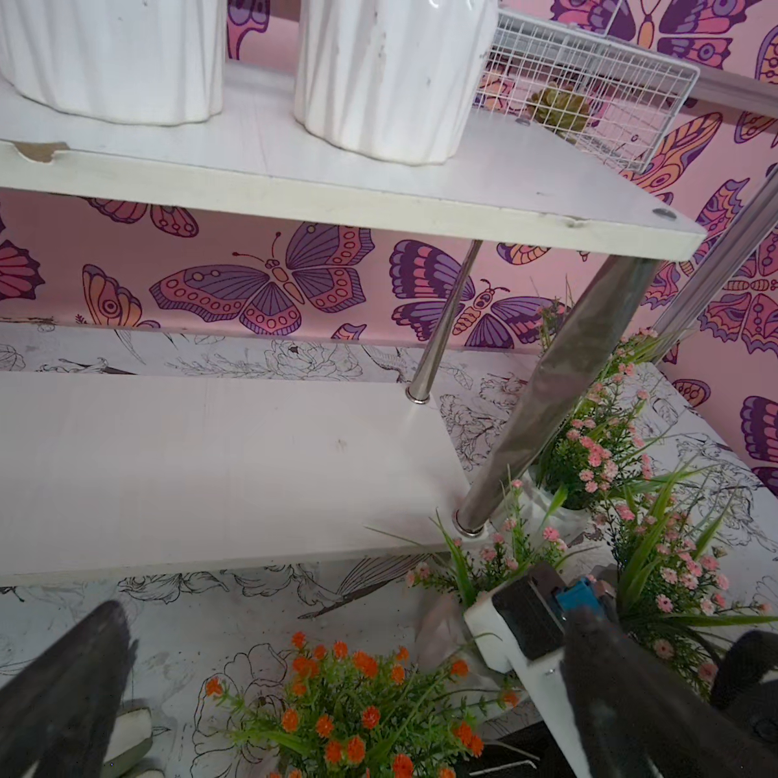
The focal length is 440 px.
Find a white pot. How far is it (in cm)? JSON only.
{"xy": [391, 60], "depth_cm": 18.5}
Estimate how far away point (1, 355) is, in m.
0.530
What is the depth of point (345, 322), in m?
0.700
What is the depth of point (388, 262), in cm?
65.1
